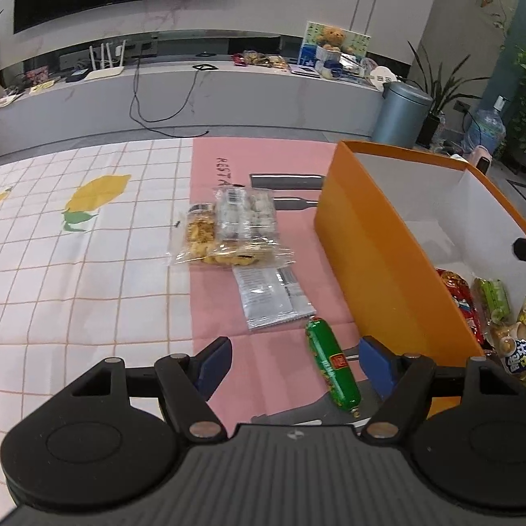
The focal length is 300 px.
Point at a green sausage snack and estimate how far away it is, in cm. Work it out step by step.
Pixel: (332, 367)
Edge pixels: (321, 373), (347, 361)
Apparent size = √((347 − 321)² + (373 − 361)²) = 29 px
True size ≈ 2.3 cm
Depth = focal length × true size / apparent size = 300 × 2.3 / 29 = 23.8 cm
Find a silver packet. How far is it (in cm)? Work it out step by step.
Pixel: (271, 298)
Edge pixels: (241, 299), (299, 285)
Apparent size = √((299 − 241)² + (299 − 285)²) = 60 px
True size ≈ 5.7 cm
Depth = focal length × true size / apparent size = 300 × 5.7 / 60 = 28.5 cm
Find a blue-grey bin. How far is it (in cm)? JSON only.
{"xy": [401, 115], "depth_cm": 131.3}
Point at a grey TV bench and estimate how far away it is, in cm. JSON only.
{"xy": [213, 93], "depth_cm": 119.7}
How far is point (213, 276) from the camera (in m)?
0.287
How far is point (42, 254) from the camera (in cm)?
25.5
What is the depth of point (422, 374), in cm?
8.5
